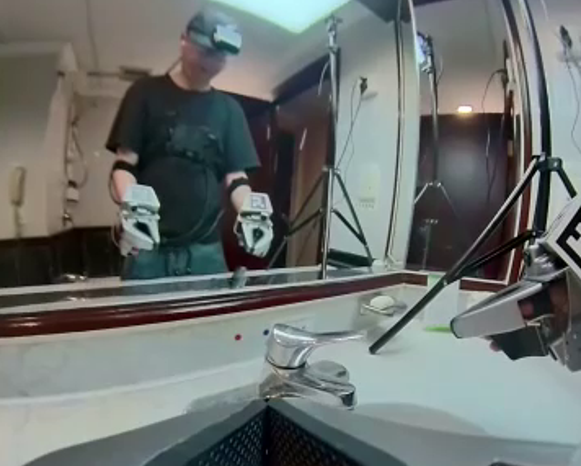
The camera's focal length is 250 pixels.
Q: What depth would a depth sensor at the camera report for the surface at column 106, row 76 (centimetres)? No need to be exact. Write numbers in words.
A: One hundred forty-three centimetres.
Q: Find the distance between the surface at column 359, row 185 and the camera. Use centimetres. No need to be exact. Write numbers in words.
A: One hundred nine centimetres.
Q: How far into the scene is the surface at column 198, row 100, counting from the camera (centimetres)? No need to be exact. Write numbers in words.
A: Eighty centimetres.
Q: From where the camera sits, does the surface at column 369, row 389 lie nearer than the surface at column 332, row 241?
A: Yes.
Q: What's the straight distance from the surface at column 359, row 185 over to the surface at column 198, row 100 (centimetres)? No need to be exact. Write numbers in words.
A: Seventy-three centimetres.
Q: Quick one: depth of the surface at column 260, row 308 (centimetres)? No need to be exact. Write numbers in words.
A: Thirty-seven centimetres.
